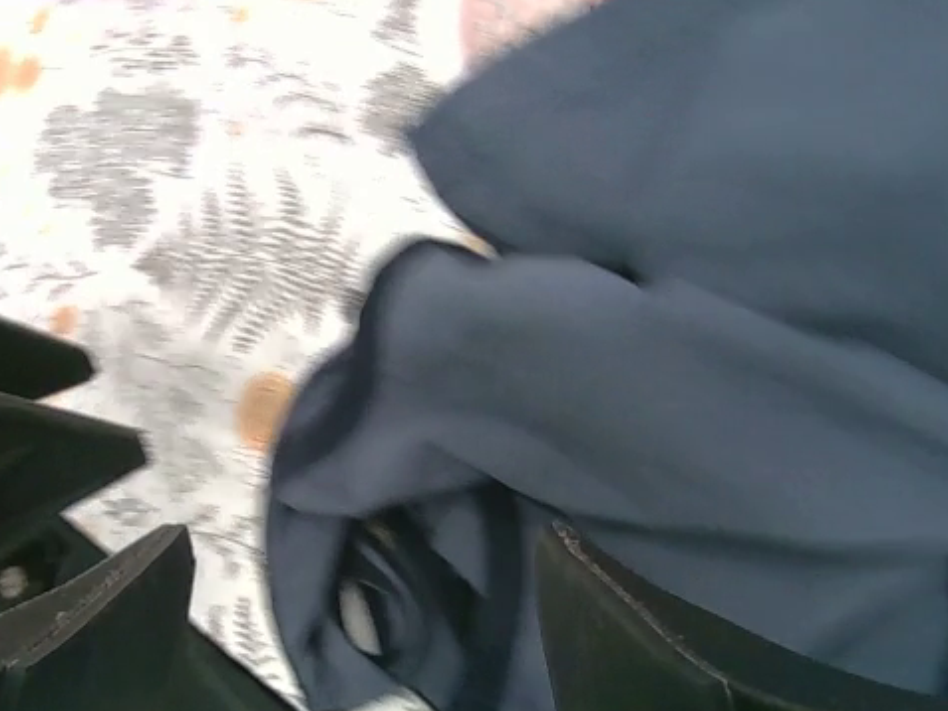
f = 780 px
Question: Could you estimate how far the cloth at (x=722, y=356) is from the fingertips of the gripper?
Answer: About 10.9 cm

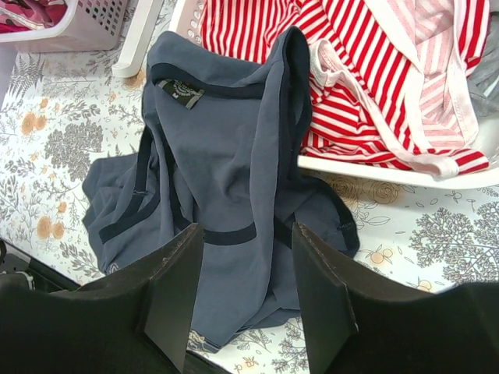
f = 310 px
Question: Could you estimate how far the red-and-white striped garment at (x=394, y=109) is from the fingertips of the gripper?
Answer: About 17.9 cm

